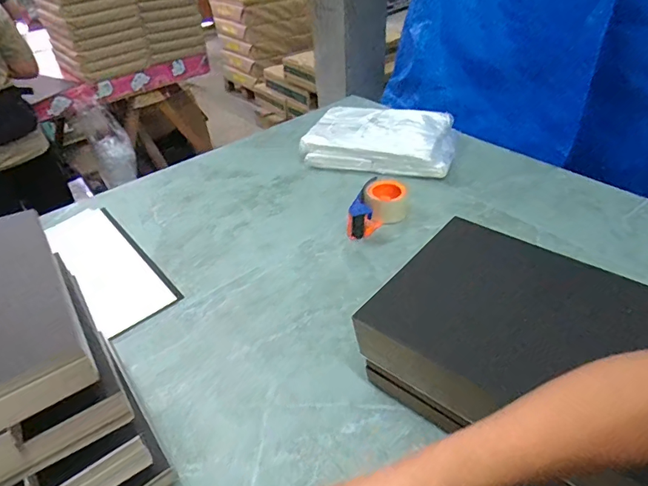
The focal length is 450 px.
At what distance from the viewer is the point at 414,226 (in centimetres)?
85.8

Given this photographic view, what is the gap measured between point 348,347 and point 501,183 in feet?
1.804

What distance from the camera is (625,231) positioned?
0.857m

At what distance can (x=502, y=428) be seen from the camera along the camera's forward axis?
26.5 centimetres

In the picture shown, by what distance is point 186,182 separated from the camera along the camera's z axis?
1090 millimetres

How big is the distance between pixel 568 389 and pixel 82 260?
2.873 feet

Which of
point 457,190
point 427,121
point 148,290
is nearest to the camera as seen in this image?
point 148,290

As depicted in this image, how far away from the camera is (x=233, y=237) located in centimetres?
90.0

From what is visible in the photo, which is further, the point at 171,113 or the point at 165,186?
the point at 171,113

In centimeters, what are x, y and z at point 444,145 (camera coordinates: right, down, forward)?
(27.9, -22.5, 103.1)

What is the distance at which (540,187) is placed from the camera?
948 mm

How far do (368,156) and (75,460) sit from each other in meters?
0.812

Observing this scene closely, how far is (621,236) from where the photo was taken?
0.845 metres

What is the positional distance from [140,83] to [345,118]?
1237 millimetres

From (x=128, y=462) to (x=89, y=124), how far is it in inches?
68.73

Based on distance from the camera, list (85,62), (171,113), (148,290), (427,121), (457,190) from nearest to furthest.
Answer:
(148,290) < (457,190) < (427,121) < (85,62) < (171,113)

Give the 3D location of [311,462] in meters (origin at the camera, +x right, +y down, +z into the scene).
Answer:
(-0.015, 0.265, 0.540)

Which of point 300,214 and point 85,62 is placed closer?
point 300,214

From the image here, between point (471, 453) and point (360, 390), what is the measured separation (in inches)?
13.96

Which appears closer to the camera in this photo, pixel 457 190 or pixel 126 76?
pixel 457 190

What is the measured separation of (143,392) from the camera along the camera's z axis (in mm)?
622

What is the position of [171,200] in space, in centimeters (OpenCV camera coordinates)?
(-35.1, -9.7, 102.6)

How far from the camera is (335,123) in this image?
1.133 metres
